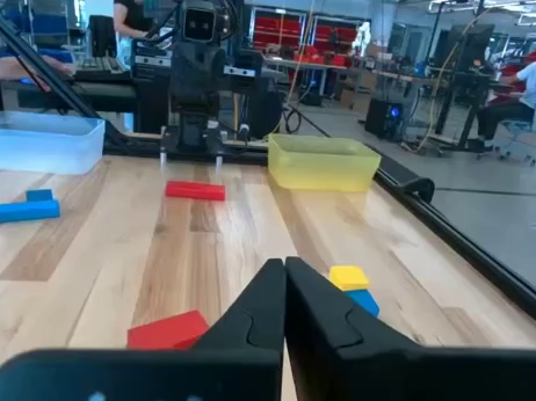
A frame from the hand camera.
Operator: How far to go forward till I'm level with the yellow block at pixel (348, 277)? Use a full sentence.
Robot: Along the tool axis, the yellow block at pixel (348, 277) sits beyond the tool tip by 23.1 centimeters.
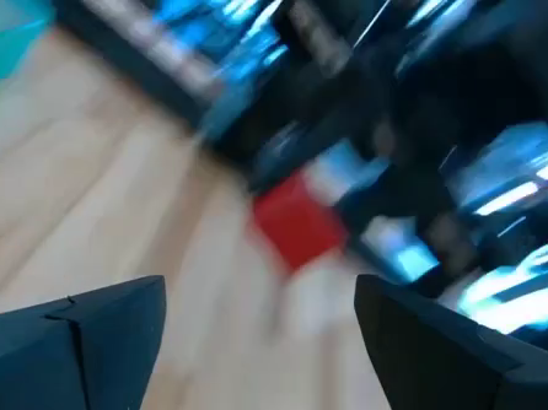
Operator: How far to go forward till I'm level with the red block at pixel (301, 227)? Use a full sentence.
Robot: Along the tool axis, the red block at pixel (301, 227) sits beyond the tool tip by 6.4 centimeters.
